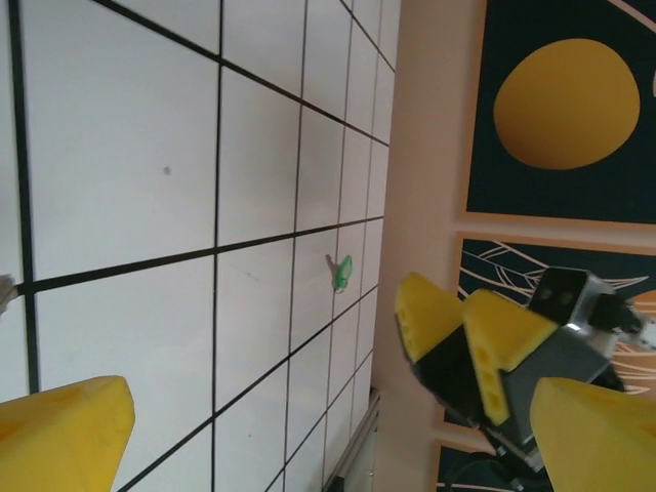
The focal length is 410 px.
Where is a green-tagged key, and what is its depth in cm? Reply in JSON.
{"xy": [343, 270], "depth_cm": 43.3}
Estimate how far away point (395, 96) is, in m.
0.64
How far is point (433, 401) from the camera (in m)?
0.68
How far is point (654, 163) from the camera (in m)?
0.54
